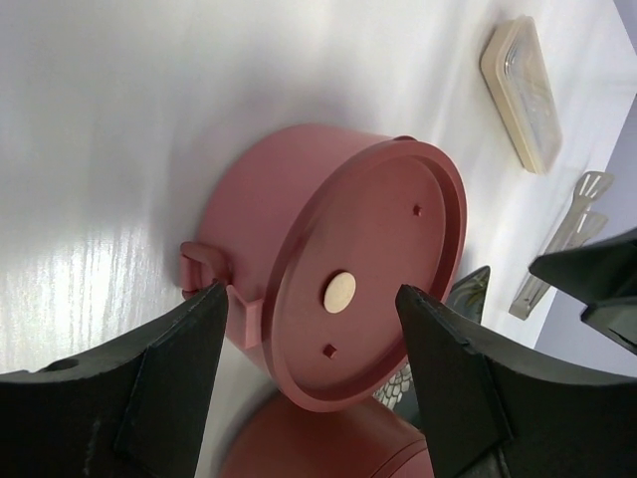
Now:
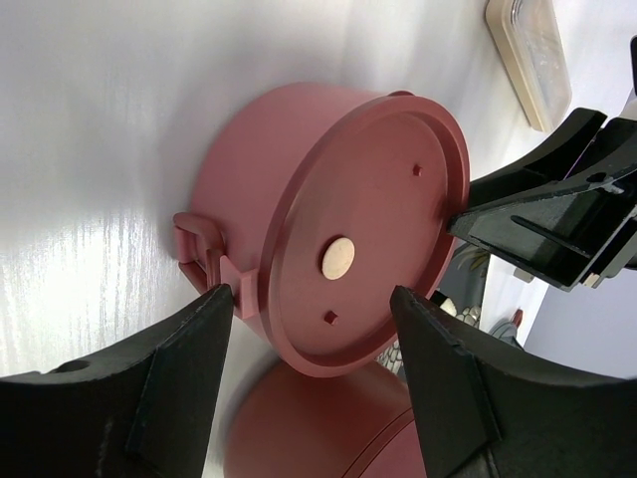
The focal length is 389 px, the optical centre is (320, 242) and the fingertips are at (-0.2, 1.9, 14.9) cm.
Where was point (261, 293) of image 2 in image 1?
[265, 323]
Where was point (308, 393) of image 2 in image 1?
[304, 428]
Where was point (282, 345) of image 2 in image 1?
[281, 375]
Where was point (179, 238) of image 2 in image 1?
[185, 266]
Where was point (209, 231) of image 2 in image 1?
[216, 260]
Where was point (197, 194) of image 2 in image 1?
[205, 226]
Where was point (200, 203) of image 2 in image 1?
[207, 234]
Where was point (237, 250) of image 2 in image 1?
[243, 280]
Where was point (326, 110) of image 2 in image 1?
[336, 149]
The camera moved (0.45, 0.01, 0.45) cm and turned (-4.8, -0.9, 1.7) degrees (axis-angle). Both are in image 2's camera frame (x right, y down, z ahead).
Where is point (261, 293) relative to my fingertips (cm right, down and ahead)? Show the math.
Same point in image 1: (265, 323)
Lens distortion: small
Without the rotation = (265, 323) rotated by (4.8, 0.9, -1.7) degrees = (274, 291)
Shift in x = 274 - 261 = 13 px
Pixels from centre = 274 - 320 = -46 px
Depth = (focal length · move right - pixels from centre · move ahead) / shift = (389 · 0.45 - (-46) · 0.45) / 13 = (175.05 - (-20.7)) / 13 = 195.75 / 13 = 15.1 cm
Right of the camera = (x - centre x) · depth / focal length = (261 - 320) · 15.1 / 389 = -2.3 cm
Down from the camera = (y - centre y) · depth / focal length = (293 - 242) · 15.1 / 389 = 2.0 cm
From the fingertips = (right, down, depth) - fingertips = (-2.3, 2.0, 15.1) - (-0.2, 1.9, 14.9) = (-2.1, 0.1, 0.2) cm
Would the fingertips close on that exact spot? maybe
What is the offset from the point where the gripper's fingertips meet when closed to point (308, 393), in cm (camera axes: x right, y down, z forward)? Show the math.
Same point in image 1: (304, 428)
Lens distortion: small
Without the rotation = (304, 428) rotated by (4.8, 0.9, -1.7) degrees = (315, 390)
Shift in x = 315 - 308 = 7 px, too small to triangulate
Depth ≈ 24.4 cm
Right of the camera = (x - centre x) · depth / focal length = (308 - 320) · 24.4 / 389 = -0.8 cm
Down from the camera = (y - centre y) · depth / focal length = (393 - 242) · 24.4 / 389 = 9.5 cm
From the fingertips = (right, down, depth) - fingertips = (-0.8, 9.5, 24.4) - (-0.2, 1.9, 14.9) = (-0.6, 7.6, 9.5) cm
Would the fingertips close on that exact spot? no
